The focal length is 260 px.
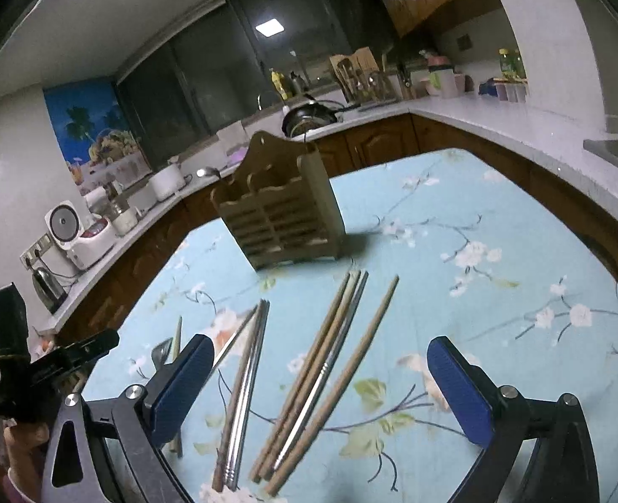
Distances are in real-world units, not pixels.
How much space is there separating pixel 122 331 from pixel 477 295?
559 mm

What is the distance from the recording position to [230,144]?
1686 mm

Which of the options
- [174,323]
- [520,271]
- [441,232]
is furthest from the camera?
[174,323]

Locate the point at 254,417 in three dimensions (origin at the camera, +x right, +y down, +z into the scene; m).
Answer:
(-0.046, 0.135, 0.178)

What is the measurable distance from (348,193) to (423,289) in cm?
28.4

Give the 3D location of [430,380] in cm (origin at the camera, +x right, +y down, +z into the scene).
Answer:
(8.4, 8.9, 15.0)

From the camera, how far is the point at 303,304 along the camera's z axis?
0.273 m

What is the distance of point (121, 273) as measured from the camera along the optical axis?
94.7 cm

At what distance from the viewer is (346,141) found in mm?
1136

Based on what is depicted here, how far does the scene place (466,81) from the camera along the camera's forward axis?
3.452 ft

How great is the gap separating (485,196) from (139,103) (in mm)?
2549

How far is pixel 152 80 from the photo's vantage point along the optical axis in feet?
5.110

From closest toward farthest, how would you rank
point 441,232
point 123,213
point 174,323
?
point 441,232 → point 174,323 → point 123,213

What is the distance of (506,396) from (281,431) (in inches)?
6.34

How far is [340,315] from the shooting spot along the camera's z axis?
0.239 meters

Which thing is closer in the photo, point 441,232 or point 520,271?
point 520,271

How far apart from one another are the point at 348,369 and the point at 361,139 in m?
1.141

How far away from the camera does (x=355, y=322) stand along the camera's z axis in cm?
22.5

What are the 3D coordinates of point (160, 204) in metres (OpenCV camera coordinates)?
(-1.019, -0.330, 1.547)

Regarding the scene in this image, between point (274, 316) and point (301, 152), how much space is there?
19.9cm

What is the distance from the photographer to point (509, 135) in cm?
32.6

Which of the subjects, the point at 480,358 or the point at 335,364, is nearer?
the point at 480,358

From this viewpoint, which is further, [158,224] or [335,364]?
[158,224]
